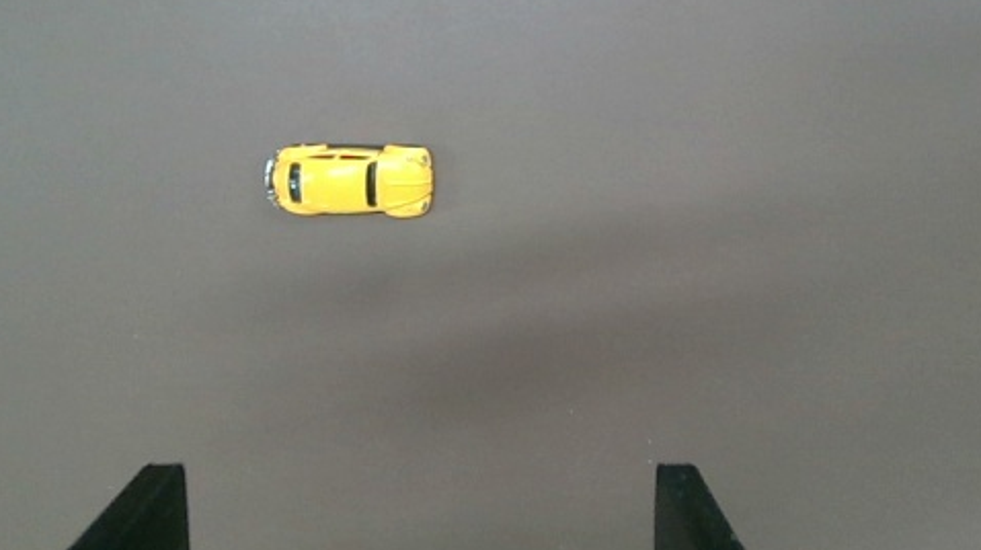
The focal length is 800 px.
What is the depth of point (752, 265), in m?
0.553
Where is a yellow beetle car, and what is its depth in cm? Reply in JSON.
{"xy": [315, 179], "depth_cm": 51.0}
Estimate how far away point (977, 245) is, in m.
0.551
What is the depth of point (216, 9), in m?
0.524
